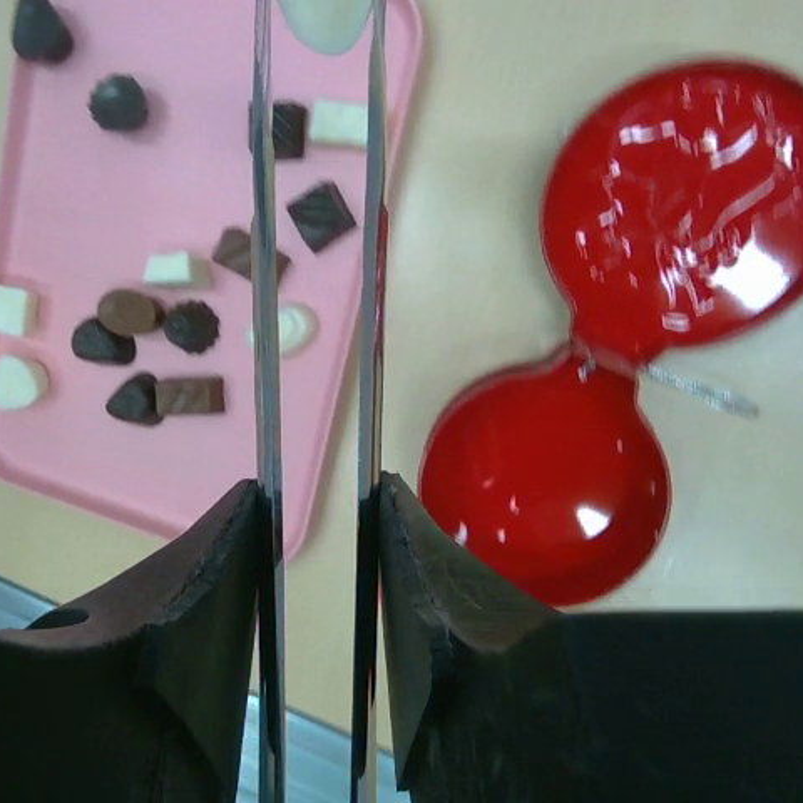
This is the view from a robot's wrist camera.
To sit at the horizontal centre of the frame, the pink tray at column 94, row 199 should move right.
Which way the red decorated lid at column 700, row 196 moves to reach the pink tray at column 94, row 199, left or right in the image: left.
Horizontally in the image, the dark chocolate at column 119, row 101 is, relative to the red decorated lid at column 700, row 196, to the left.
